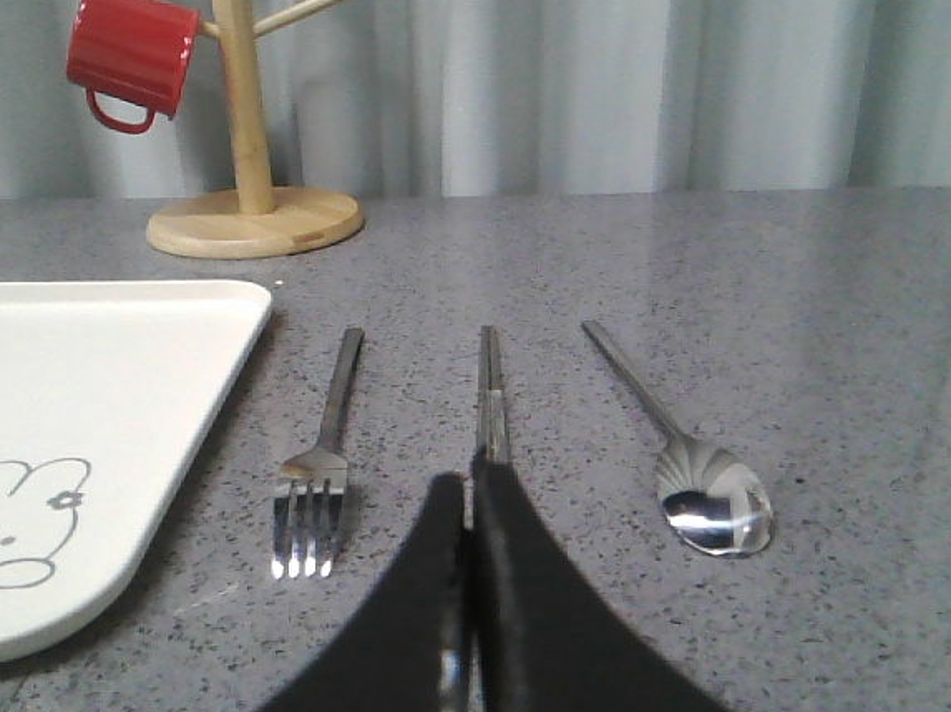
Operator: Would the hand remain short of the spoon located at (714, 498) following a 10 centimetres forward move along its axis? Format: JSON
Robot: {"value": true}
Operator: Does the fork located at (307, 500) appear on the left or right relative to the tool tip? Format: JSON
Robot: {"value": "left"}
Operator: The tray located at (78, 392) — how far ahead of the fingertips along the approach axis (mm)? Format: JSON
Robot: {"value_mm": 224}
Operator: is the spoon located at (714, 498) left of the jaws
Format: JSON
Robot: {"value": false}
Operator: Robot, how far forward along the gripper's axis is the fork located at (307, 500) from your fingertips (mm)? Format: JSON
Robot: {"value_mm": 126}
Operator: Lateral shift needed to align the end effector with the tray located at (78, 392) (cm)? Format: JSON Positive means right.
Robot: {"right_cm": -17.1}
